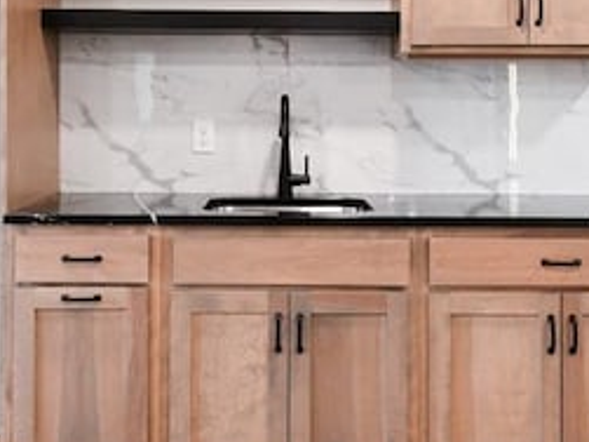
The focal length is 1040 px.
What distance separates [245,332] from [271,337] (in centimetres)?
7

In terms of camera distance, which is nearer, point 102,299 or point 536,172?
point 102,299

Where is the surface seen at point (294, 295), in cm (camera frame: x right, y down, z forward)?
(0, 20, 290)

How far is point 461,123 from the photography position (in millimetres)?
3578

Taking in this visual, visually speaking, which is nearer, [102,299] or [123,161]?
[102,299]

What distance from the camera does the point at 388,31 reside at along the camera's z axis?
10.9ft

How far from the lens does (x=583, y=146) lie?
3.60m

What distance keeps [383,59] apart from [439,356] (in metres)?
1.12

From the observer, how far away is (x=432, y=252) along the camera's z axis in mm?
2892

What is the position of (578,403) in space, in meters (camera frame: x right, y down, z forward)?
(0.78, 0.50, 2.92)

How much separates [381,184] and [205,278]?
0.93m

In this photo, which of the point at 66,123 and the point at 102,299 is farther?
the point at 66,123

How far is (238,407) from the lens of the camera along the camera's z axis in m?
2.93

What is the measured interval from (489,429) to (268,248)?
79 centimetres

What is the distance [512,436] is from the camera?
2.94 meters

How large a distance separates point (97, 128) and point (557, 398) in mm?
1731

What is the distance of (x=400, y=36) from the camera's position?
10.5ft

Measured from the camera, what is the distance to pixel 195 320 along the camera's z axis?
291cm

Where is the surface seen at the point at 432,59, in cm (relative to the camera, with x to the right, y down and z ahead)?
(47, -54, 349)

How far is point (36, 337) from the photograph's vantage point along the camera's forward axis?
9.53ft

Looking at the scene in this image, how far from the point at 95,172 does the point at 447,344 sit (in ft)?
4.52
